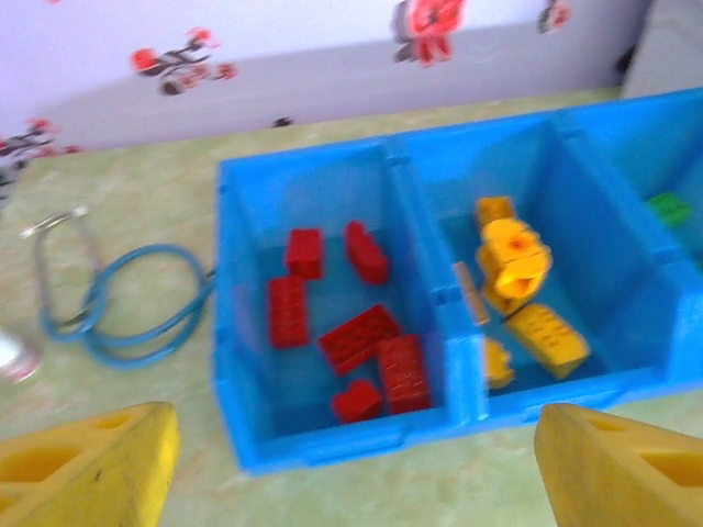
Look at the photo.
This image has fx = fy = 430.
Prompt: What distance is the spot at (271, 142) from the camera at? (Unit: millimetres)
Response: About 562 mm.

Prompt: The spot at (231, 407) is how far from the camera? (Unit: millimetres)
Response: Estimated at 256 mm.

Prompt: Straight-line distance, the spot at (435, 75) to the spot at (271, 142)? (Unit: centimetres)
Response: About 23.3 cm, straight-line.

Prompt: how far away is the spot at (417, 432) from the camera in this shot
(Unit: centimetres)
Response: Approximately 28.2 cm.

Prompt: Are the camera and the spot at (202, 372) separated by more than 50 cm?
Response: no

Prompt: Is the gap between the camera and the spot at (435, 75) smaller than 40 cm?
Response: no

